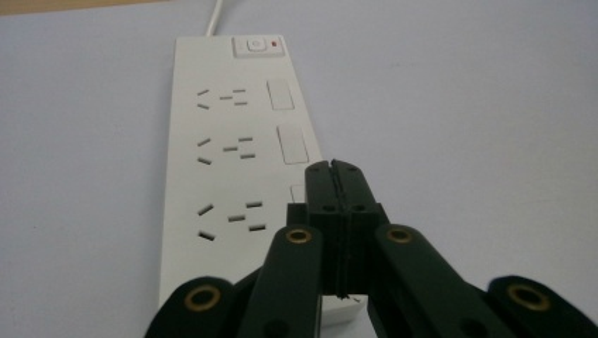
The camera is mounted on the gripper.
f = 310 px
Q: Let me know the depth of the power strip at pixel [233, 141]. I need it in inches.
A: It's roughly 6.9 in from the lens.
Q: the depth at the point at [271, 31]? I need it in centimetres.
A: Depth: 30.1 cm.
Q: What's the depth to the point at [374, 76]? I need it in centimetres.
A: The point at [374, 76] sits about 27.1 cm away.
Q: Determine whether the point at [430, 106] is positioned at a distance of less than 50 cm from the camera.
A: yes
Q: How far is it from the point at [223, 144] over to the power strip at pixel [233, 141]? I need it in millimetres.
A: It's about 6 mm.
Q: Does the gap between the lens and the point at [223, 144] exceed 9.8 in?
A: no
